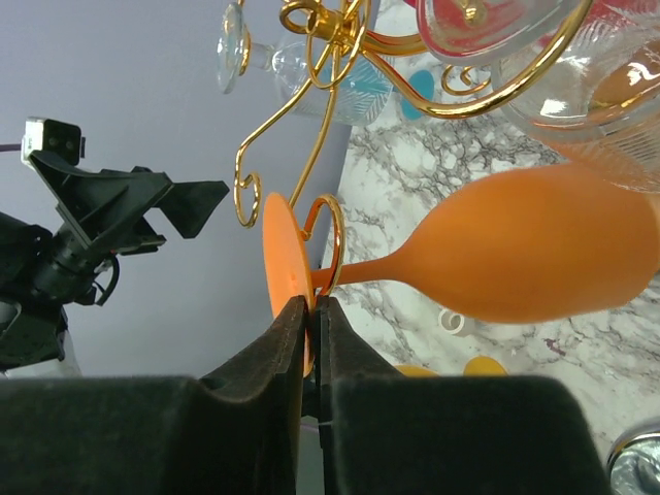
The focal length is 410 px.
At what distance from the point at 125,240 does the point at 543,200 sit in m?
0.329

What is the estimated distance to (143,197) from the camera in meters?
0.326

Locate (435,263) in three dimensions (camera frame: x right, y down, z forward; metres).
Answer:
(0.042, 0.005, 0.166)

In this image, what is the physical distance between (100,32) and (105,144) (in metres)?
0.172

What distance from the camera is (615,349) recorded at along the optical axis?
0.367 m

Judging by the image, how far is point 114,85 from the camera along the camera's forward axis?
653mm

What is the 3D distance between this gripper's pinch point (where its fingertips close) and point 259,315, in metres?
0.817

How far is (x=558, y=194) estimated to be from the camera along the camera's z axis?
169 millimetres

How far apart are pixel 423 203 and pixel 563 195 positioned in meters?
0.443

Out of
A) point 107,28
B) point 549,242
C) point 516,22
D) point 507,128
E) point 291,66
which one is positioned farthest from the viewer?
point 107,28

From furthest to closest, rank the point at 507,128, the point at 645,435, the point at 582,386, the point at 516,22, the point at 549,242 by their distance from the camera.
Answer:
1. the point at 507,128
2. the point at 582,386
3. the point at 645,435
4. the point at 549,242
5. the point at 516,22

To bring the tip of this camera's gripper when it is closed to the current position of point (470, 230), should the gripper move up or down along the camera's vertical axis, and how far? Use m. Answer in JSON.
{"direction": "up", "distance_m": 0.028}

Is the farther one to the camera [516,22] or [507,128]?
[507,128]

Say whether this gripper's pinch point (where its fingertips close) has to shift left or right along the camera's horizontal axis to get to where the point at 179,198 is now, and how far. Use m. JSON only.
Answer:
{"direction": "left", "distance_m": 0.157}

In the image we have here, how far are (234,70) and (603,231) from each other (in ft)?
0.749

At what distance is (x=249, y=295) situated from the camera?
0.909 m

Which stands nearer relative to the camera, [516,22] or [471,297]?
[516,22]

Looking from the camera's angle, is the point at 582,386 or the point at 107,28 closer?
the point at 582,386

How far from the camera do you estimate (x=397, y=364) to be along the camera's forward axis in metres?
0.643

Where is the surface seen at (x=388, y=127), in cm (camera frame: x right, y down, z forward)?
(9.5, -21.1, 69.4)

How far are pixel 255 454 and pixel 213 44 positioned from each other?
2.524 ft

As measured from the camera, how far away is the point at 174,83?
2.259 feet

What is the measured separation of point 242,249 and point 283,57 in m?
0.618

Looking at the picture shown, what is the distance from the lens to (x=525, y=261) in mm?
159

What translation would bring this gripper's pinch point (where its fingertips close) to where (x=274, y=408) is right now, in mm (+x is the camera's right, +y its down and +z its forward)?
(-3, 3, -91)

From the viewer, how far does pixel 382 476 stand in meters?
0.029

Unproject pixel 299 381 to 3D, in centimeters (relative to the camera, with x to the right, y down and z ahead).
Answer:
(-0.8, 3.1, 9.5)
